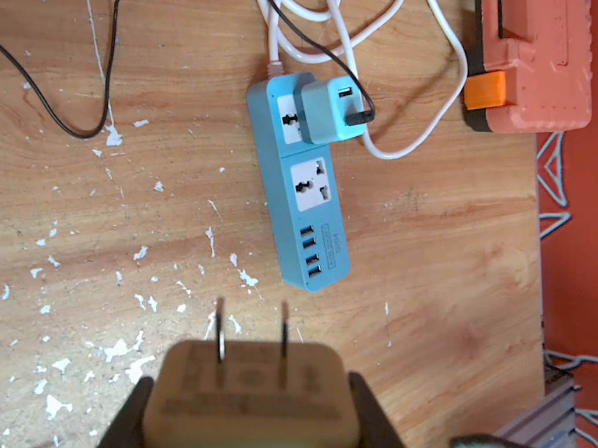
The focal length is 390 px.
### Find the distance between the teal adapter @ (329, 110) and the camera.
26.1 centimetres

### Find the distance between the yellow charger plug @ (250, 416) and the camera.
7.6 centimetres

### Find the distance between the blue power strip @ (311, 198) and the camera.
31.0 centimetres

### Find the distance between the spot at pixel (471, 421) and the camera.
51.2 centimetres

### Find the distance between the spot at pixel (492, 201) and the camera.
51.5 centimetres

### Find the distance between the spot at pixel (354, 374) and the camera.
10.0 centimetres

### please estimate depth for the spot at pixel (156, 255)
27.0 centimetres

